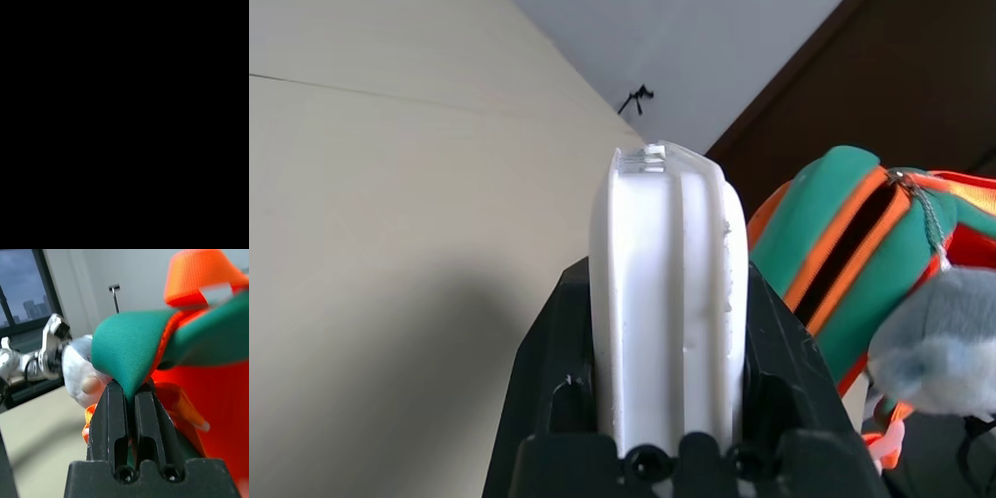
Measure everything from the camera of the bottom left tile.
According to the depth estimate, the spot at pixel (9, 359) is 42 cm from the camera.
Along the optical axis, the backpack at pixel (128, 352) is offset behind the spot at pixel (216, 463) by 5 cm.
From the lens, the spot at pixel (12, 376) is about 43 cm away.
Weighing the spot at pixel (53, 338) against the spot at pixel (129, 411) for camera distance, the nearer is the spot at pixel (129, 411).
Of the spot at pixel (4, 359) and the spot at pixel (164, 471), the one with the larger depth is the spot at pixel (4, 359).
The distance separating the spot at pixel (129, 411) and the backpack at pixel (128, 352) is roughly 3 cm.
